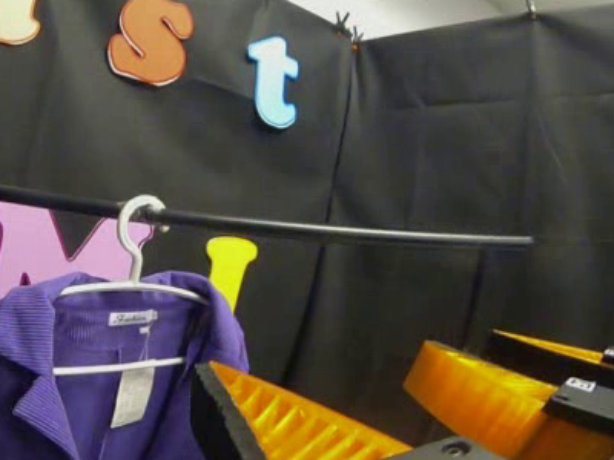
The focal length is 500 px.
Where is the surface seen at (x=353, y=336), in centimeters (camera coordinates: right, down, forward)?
(15.6, 34.4, 140.9)

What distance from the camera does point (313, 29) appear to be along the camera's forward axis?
1.39 m

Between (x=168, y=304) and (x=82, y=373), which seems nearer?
(x=82, y=373)

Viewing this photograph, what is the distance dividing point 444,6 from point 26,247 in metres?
2.47

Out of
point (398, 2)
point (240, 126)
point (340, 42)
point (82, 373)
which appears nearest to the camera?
point (82, 373)

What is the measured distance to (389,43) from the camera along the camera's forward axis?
1.40m

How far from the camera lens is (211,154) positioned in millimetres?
1128

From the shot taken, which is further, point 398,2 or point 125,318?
point 398,2

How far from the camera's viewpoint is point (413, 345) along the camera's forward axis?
50.35 inches

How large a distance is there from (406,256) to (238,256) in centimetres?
46.7

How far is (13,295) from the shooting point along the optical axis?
343 mm

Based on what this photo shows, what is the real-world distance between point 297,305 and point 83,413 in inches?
38.72

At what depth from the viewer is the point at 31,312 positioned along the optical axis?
340 millimetres

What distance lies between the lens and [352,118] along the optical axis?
1456mm

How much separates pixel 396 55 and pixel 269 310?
88.6 centimetres

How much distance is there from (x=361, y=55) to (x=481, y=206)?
2.348ft

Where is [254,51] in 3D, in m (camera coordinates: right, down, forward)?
(-0.117, -0.525, 1.214)

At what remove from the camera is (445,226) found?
112.4 centimetres

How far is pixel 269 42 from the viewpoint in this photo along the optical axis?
4.113 feet

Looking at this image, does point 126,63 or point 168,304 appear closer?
point 168,304

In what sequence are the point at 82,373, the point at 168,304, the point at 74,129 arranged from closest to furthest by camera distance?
the point at 82,373 → the point at 168,304 → the point at 74,129

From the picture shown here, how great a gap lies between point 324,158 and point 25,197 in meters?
1.05

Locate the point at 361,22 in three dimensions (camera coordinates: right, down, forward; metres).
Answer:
(0.243, -0.777, 1.581)
